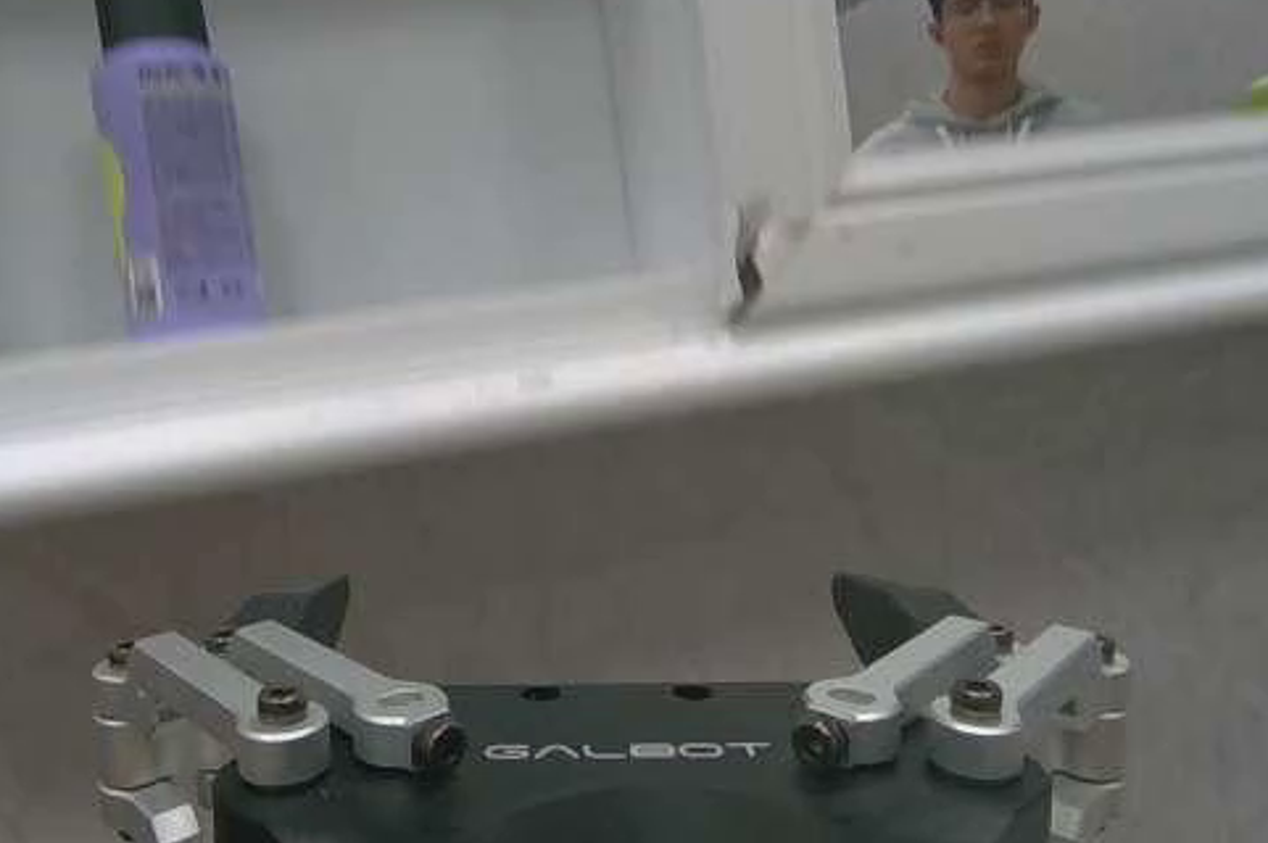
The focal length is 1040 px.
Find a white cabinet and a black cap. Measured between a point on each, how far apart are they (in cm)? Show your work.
White cabinet: pixel (299, 383), depth ≈ 30.4 cm
Black cap: pixel (151, 6), depth ≈ 33.1 cm
Gap across the image ≈ 13.1 cm
Depth gap = 33.1 - 30.4 = 2.7 cm
Straight-line distance = sqrt(gap across the image^2 + depth gap^2) = sqrt(13.1^2 + 2.7^2) = 13.4 cm
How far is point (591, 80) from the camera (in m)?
0.435
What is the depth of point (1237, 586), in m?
0.513
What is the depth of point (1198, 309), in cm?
36.4
